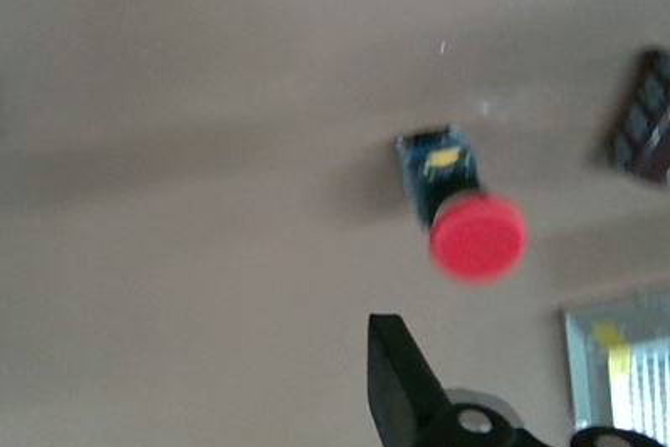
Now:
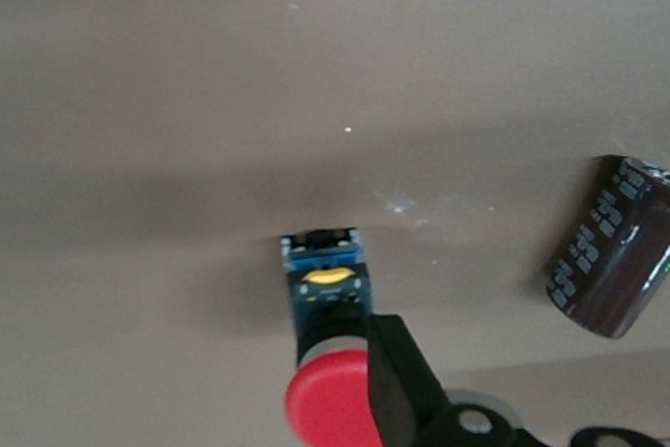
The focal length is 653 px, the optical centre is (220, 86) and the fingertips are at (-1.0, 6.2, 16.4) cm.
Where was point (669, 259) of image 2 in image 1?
out of view
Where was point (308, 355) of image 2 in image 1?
[439, 211]
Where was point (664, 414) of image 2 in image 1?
out of view
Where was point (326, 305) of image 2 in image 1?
[443, 182]
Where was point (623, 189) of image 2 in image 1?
[663, 72]
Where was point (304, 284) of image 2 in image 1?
[425, 167]
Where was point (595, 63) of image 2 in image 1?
out of view
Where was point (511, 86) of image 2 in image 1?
out of view
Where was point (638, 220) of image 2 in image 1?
out of view
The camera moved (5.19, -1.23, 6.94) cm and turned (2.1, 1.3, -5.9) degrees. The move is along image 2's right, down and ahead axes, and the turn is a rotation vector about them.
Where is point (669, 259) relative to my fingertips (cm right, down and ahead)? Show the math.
In image 1: out of view, so can't triangulate
Depth ≈ 22.5 cm
Right of the camera ≈ 15.7 cm
Down from the camera ≈ 6.0 cm
Offset = (right, down, depth) - fingertips = (15.7, 6.0, 22.5) - (-1.0, 6.2, 16.4) = (16.7, -0.2, 6.1) cm
Is that point where the fingertips would close? no
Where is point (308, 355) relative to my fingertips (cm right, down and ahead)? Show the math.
In image 1: (439, 211)
Lens distortion: small
Corrected for the turn = (439, 211) rotated by (-2.1, -1.3, 5.9) degrees = (409, 256)
Disparity in x = 409 - 308 = 101 px
Pixels from centre = 409 - 220 = 189 px
Depth = (focal length · move right - pixels from centre · move ahead) / disparity = (653 · 5.19 - 189 · 6.94) / 101 = (3389.07 - 1311.66) / 101 = 2077.41 / 101 = 20.6 cm
Right of the camera = (x - centre x) · depth / focal length = (308 - 220) · 20.6 / 653 = 2.8 cm
Down from the camera = (y - centre y) · depth / focal length = (355 - 86) · 20.6 / 653 = 8.5 cm
Offset = (right, down, depth) - fingertips = (2.8, 8.5, 20.6) - (-1.0, 6.2, 16.4) = (3.8, 2.3, 4.2) cm
Is that point where the fingertips would close? no
